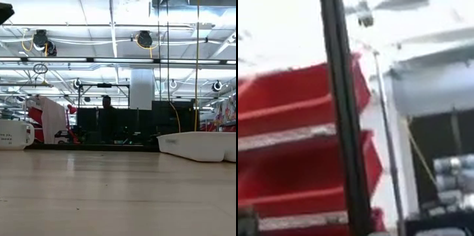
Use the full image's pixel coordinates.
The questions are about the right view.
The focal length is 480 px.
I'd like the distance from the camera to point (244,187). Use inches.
About 79.5 in.
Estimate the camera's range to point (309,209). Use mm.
About 1847 mm.
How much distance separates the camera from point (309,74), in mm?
About 2017 mm.
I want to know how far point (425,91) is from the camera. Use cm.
About 520.9 cm.
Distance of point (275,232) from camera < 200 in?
Yes.
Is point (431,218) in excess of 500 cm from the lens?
No.
